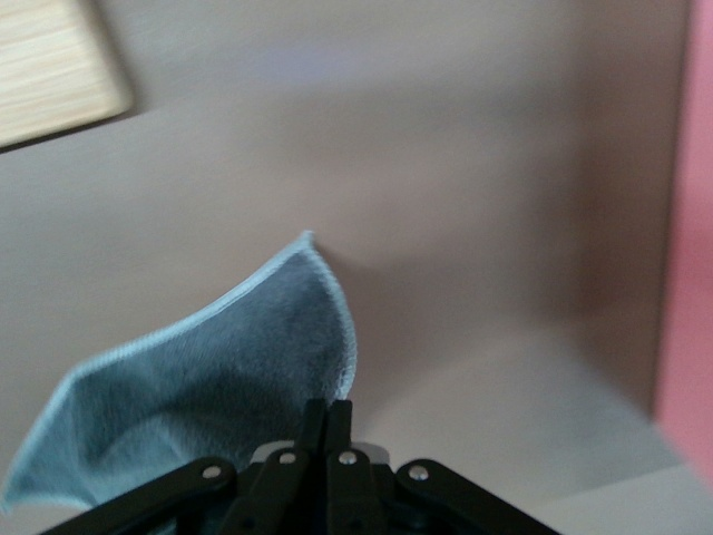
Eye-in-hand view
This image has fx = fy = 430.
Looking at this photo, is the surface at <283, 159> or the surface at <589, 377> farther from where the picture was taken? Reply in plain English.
The surface at <589, 377> is farther.

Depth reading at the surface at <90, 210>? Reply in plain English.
Around 19.2 centimeters.

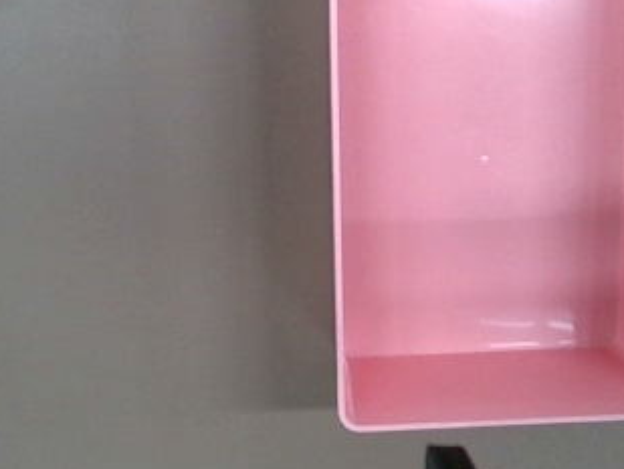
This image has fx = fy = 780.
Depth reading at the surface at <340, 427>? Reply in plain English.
Around 63.5 centimeters.

